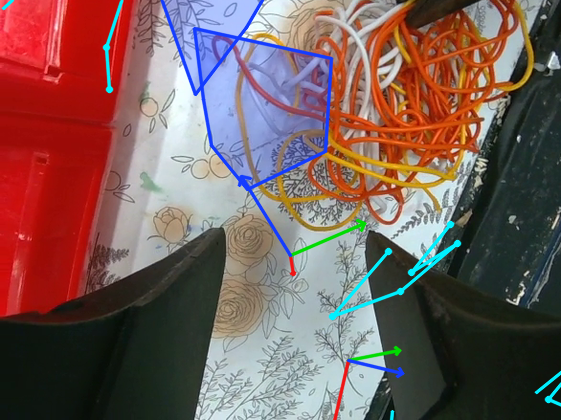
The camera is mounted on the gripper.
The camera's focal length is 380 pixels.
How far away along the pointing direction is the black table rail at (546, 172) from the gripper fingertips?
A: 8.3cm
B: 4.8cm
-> A
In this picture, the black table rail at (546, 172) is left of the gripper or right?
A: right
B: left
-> A
